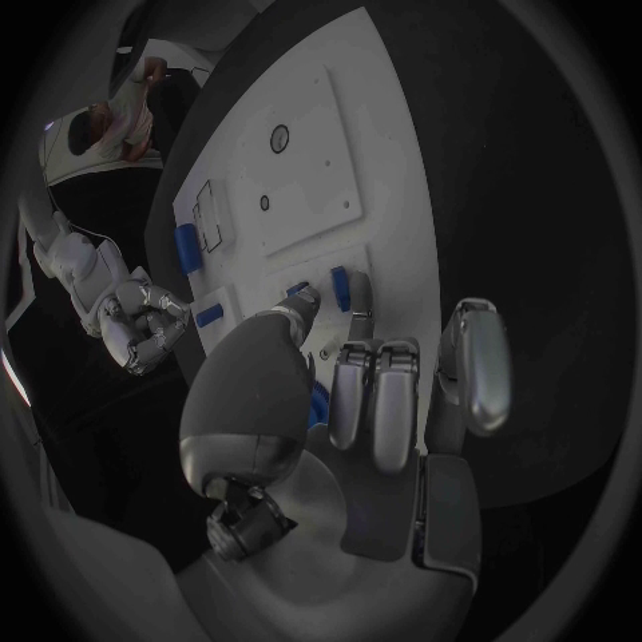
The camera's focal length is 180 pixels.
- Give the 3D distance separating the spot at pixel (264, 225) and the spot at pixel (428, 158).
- My estimate is 15.0 cm.
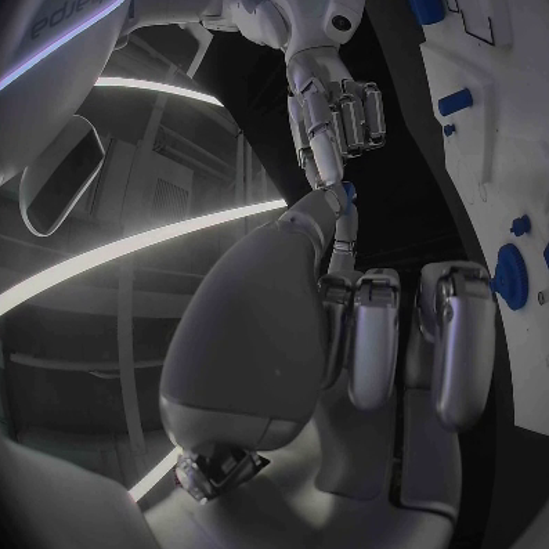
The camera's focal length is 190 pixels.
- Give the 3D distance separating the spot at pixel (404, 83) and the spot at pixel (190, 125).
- My estimate is 283.6 cm.
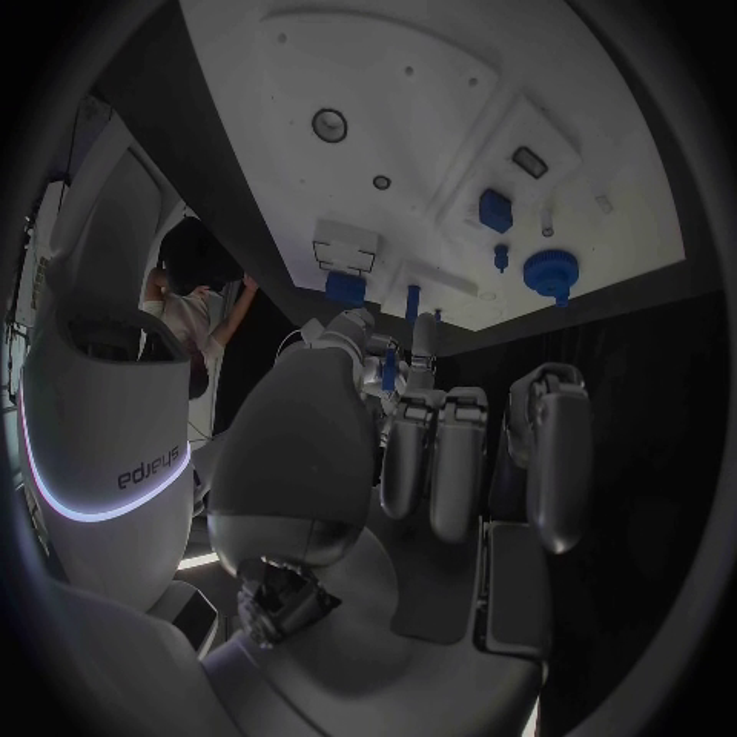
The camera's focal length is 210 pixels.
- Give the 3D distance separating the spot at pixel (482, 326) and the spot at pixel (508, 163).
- My estimate is 30.3 cm.
